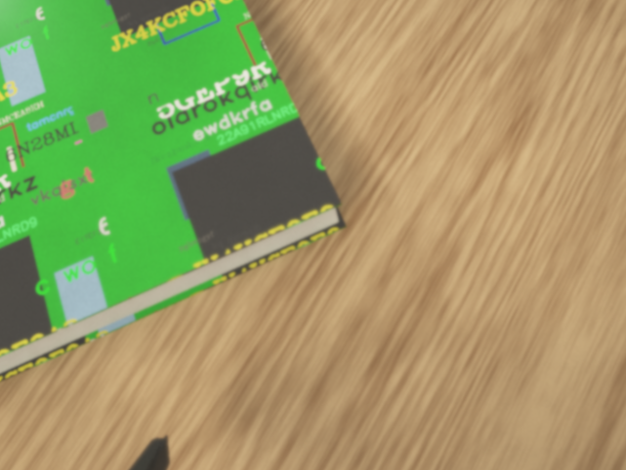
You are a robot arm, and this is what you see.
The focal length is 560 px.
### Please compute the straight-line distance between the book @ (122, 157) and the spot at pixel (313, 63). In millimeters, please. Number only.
65

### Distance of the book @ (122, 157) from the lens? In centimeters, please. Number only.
15.0

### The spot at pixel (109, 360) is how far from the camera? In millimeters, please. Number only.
149

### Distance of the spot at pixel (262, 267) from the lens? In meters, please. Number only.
0.152

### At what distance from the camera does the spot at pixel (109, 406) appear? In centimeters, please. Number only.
14.5

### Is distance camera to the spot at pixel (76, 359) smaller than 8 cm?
No

